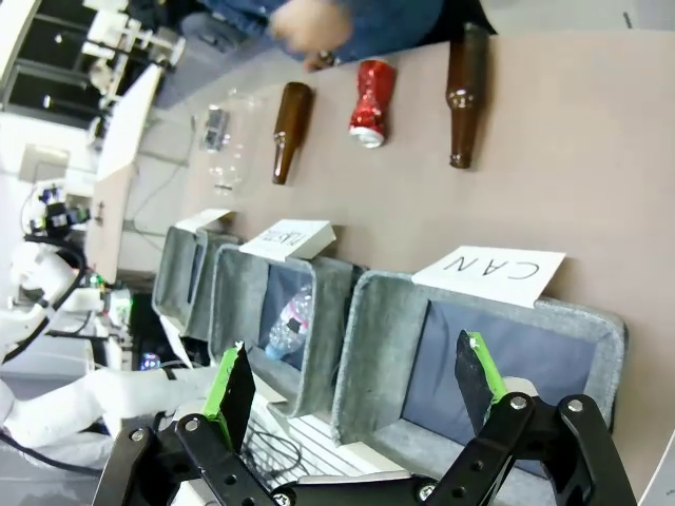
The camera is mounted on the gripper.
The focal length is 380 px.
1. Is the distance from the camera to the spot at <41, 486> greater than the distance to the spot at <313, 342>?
yes
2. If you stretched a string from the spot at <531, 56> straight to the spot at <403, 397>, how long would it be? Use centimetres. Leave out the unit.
46.7
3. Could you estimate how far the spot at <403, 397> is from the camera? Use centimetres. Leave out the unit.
46.7
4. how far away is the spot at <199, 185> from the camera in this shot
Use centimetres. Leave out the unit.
100.7
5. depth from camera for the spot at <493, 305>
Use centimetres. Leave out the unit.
39.9
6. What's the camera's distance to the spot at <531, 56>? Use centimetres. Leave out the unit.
39.4
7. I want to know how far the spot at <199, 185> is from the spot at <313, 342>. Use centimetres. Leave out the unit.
70.5
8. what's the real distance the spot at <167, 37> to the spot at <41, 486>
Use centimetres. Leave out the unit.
543.2
